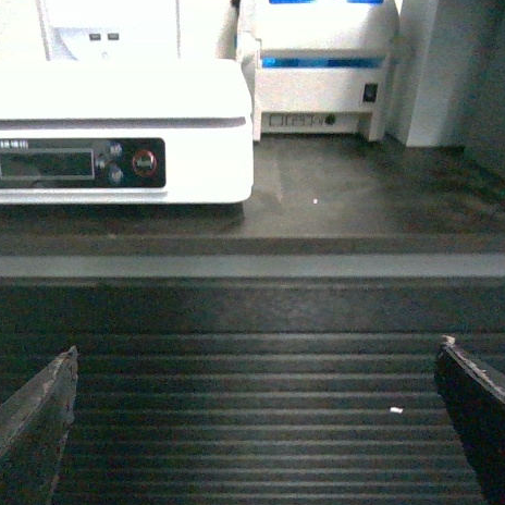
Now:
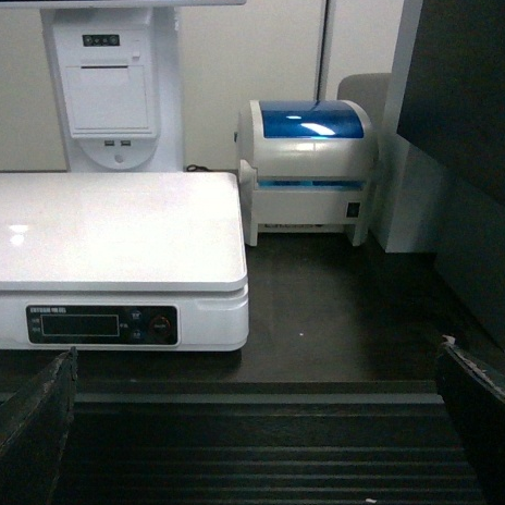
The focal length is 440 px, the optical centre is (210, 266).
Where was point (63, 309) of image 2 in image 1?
[25, 143]
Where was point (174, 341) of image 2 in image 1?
[162, 183]
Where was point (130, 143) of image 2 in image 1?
[118, 36]
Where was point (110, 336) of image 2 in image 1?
[83, 179]
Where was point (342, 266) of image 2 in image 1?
[358, 156]
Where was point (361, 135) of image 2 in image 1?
[380, 0]
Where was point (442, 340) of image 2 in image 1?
[484, 205]
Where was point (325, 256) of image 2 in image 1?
[339, 149]
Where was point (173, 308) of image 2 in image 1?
[160, 140]
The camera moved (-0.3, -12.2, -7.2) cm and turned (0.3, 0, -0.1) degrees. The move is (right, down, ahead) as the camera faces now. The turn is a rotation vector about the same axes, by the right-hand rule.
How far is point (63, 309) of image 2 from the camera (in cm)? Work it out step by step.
Same point in image 1: (25, 143)
Lens distortion: small
Without the rotation = (25, 143) rotated by (-0.3, 0, 0.1) degrees = (25, 145)
Disparity in y = 145 - 309 = -164 px
Pixels from centre = 145 - 266 = -121 px
Depth = (focal length · move down - pixels from centre · move ahead) / disparity = (440 · (-12.2) - (-121) · (-7.2)) / (-164) = (-5368 - 871.2) / (-164) = -6239.2 / (-164) = 38.0 cm
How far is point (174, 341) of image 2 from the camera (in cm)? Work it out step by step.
Same point in image 1: (162, 183)
Lens distortion: small
Without the rotation = (162, 183) rotated by (-0.3, 0, 0.1) degrees = (162, 185)
Disparity in y = 185 - 341 = -156 px
Pixels from centre = 185 - 266 = -81 px
Depth = (focal length · move down - pixels from centre · move ahead) / disparity = (440 · (-12.2) - (-81) · (-7.2)) / (-156) = (-5368 - 583.2) / (-156) = -5951.2 / (-156) = 38.1 cm
